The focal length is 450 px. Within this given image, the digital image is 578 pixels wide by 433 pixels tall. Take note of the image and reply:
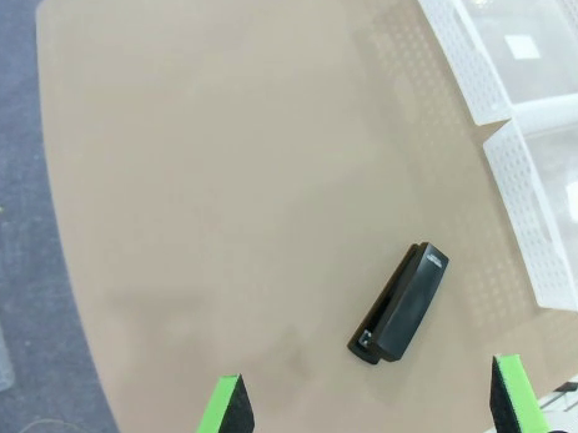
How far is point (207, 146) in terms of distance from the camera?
1.356 feet

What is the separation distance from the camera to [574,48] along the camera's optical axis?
0.54 meters

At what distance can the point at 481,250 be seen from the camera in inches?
17.36

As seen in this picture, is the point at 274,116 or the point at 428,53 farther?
the point at 428,53

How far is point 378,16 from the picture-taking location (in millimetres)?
480

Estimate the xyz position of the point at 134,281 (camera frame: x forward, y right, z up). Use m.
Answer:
(0.377, -0.135, -0.055)

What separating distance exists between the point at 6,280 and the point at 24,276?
61 millimetres

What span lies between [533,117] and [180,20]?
0.39 metres

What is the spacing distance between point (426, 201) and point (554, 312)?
0.666ft

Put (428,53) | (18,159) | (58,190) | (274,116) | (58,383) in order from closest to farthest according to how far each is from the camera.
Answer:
(58,190), (274,116), (428,53), (58,383), (18,159)

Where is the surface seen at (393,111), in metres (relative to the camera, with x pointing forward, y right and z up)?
(0.456, 0.108, 0.111)

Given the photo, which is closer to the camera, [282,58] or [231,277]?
[231,277]

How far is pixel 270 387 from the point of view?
0.38 metres

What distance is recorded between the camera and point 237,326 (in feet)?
1.26

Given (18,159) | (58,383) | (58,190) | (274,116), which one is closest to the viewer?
(58,190)

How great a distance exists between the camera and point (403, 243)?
42.7cm

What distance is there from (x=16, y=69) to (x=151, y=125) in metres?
1.26

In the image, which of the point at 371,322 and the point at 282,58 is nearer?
the point at 371,322

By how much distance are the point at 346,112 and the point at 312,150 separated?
0.06m

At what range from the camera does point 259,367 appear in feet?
1.25

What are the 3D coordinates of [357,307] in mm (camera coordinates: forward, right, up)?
(406, 63, -83)

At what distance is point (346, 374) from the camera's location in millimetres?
390

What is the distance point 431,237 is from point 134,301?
0.942 feet
